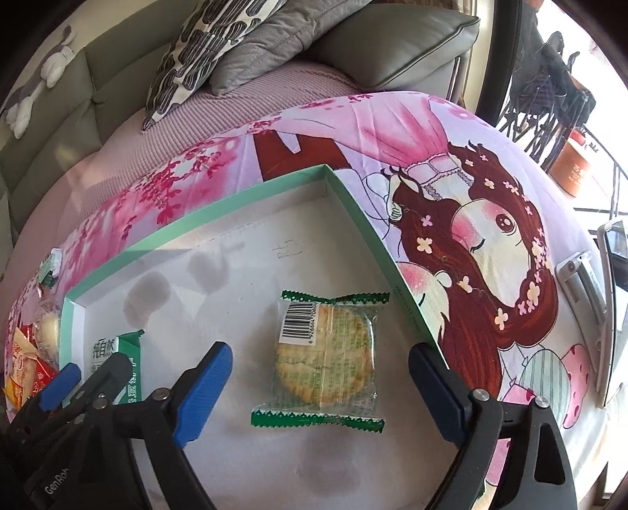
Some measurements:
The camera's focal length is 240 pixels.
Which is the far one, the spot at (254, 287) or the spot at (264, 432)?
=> spot at (254, 287)
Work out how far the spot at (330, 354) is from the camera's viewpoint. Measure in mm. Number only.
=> 111
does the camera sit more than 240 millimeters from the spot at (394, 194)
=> No.
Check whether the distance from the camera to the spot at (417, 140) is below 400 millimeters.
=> Yes.
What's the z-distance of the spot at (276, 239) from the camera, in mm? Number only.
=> 171
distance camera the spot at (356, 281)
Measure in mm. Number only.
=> 149
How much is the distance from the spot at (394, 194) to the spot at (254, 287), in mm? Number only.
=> 130
